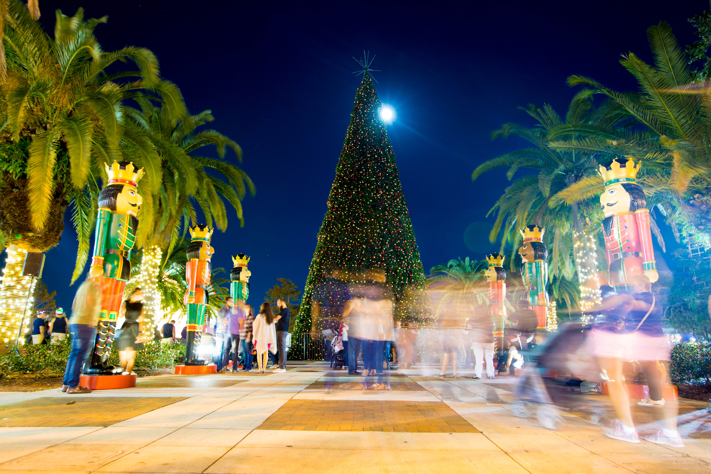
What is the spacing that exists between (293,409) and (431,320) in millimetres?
14889

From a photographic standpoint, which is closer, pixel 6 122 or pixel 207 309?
pixel 6 122

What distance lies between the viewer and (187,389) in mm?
6688

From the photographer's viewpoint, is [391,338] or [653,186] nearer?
[391,338]

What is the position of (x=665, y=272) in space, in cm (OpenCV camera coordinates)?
(557, 63, 759)

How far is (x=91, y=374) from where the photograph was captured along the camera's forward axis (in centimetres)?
682

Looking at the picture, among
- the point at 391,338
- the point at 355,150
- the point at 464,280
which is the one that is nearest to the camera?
the point at 391,338

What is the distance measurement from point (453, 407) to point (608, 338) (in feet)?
6.79

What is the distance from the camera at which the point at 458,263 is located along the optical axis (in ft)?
125

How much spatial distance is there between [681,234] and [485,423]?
10312 millimetres

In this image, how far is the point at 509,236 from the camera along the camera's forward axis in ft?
62.3

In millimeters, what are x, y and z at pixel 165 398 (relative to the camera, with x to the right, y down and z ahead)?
(-2512, 2137, 5574)

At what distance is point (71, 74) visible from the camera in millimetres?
9180

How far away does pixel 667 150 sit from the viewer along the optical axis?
9.35 meters

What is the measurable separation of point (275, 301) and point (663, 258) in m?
39.4

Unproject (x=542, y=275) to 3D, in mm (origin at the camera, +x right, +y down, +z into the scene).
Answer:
(5510, 1129, 12453)

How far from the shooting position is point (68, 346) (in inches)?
349

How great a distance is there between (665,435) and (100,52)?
11.5 m

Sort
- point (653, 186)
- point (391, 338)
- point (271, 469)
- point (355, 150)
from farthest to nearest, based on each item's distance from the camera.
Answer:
point (355, 150) → point (653, 186) → point (391, 338) → point (271, 469)

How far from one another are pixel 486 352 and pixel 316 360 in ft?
37.8

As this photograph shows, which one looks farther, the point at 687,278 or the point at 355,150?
the point at 355,150

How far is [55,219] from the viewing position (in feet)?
29.7

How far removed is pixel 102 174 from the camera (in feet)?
32.7
